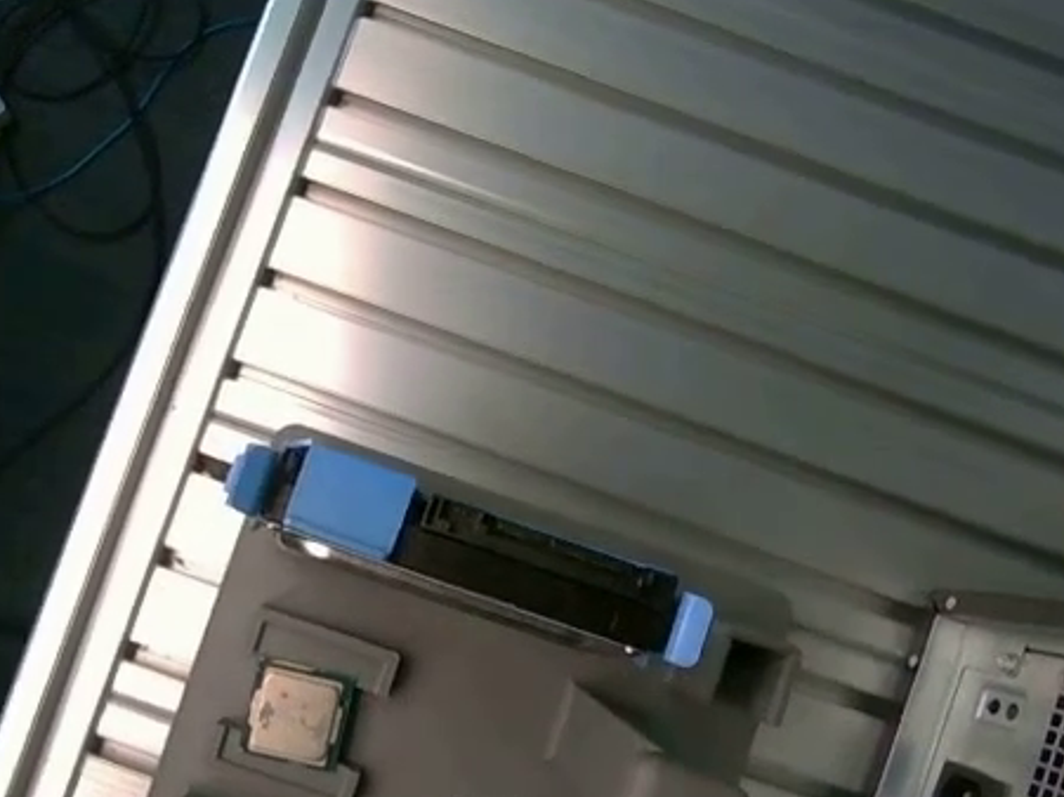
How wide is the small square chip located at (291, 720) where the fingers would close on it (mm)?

35 mm

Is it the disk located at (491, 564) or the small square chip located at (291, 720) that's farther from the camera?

The small square chip

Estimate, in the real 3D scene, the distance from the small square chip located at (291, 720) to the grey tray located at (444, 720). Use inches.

2.3 in

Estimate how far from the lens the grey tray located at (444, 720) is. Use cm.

36.4 cm

